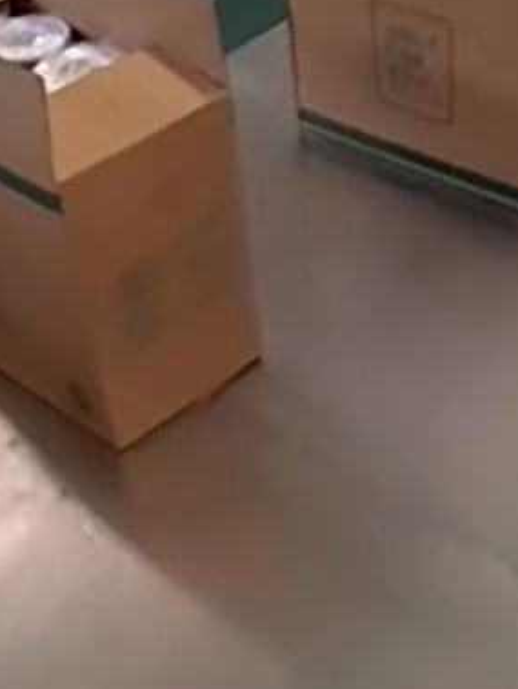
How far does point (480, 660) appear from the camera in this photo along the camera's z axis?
1.150 m

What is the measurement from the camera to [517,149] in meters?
1.515

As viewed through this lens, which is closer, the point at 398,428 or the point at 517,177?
the point at 398,428

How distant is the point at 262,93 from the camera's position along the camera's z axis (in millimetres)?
1864

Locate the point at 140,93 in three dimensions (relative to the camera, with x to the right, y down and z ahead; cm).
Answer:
(-10.5, -22.6, 122.1)

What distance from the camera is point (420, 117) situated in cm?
160.2

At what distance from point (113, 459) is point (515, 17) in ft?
2.065

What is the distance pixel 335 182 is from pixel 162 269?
0.580m

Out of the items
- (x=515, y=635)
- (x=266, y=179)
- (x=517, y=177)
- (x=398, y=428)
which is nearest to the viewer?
(x=515, y=635)

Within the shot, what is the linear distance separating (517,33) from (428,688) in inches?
27.72

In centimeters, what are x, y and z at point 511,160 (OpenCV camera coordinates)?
(29.1, -21.2, 152.7)

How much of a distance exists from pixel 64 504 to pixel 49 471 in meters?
0.049

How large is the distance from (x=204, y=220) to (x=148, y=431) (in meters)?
0.270

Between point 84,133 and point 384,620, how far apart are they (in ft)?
1.612

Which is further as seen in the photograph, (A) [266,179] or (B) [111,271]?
(A) [266,179]

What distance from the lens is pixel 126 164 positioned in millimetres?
1154

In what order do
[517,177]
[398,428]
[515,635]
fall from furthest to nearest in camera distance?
[517,177]
[398,428]
[515,635]

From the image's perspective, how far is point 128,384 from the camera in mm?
1321

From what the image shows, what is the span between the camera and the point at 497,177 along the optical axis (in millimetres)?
1545

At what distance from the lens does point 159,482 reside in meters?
1.348

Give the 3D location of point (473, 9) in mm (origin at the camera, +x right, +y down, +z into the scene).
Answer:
(235, -367, 1451)

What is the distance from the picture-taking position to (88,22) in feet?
4.383
